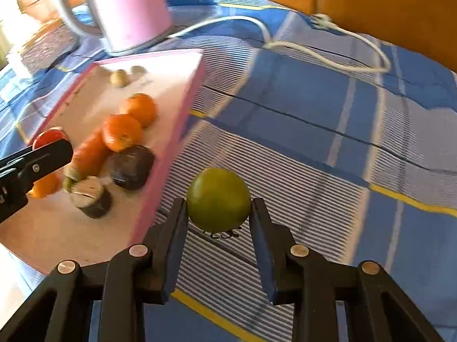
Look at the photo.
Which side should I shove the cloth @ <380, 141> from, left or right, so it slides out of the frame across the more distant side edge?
Right.
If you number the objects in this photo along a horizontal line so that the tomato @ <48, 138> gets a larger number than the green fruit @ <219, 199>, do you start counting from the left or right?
Right.
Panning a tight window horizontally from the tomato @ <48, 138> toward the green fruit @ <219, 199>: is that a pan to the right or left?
Right.
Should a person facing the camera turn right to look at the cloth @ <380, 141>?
No.
